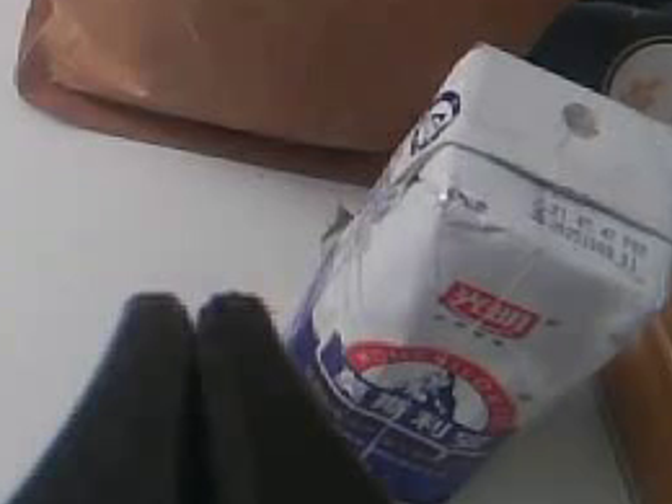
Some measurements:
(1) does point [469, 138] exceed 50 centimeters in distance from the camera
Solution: nope
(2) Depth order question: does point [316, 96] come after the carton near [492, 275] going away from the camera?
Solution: yep
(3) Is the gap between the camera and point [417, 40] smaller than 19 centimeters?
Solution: nope
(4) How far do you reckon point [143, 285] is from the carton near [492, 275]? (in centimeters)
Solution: around 10.5 centimeters
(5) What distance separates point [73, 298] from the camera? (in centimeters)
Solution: around 29.5 centimeters
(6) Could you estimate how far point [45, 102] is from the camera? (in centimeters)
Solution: around 31.6 centimeters
